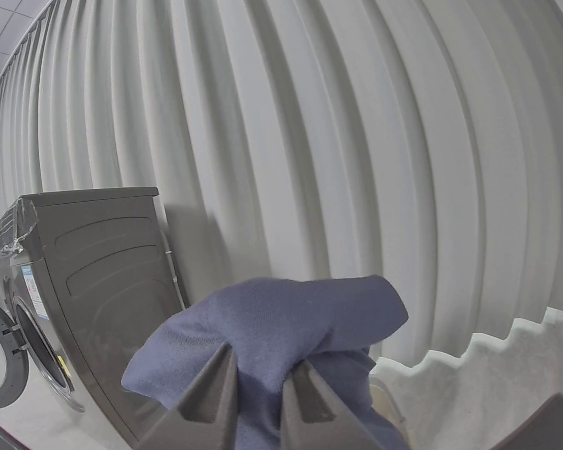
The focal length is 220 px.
[request] Ranking pixel (406, 143) and pixel (441, 309) by distance from the camera, which comes out farther?
[reply] pixel (441, 309)
[request] which of pixel (215, 217) and pixel (282, 92) does the camera see from farther away
[reply] pixel (215, 217)
[request] How far back from the lens is pixel (168, 183), in m? Just the number.
[reply] 0.725
[request] Is pixel (294, 251) nearer than 0.45 meters to the camera or not? Answer yes or no.
[reply] No
[request] Pixel (282, 92) to pixel (329, 223), how far, in m? Just the number.
[reply] 0.453
[request] Give me the range from the camera to pixel (329, 223). (in m) Just the number.
[reply] 0.720
